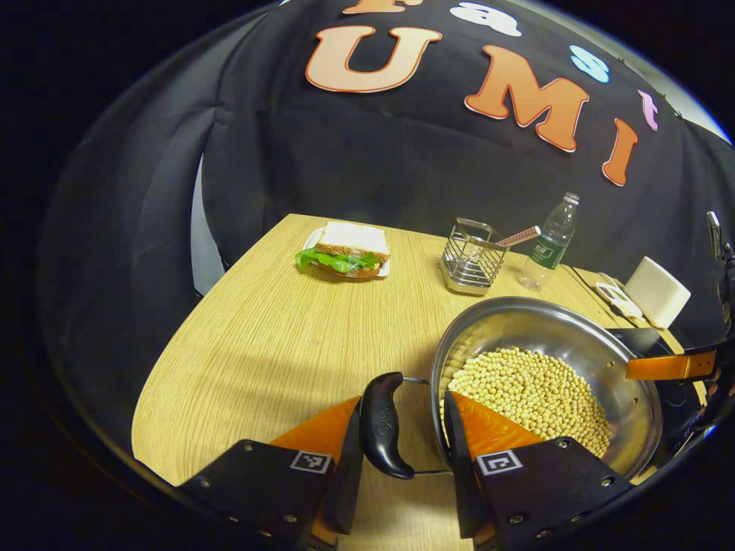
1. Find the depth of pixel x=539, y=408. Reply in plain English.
Looks like 6.4 in.
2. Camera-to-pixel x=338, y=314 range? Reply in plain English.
Estimated at 11.1 in.
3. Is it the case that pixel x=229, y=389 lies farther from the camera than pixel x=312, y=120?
No.
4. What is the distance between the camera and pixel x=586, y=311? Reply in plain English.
Around 14.3 in.
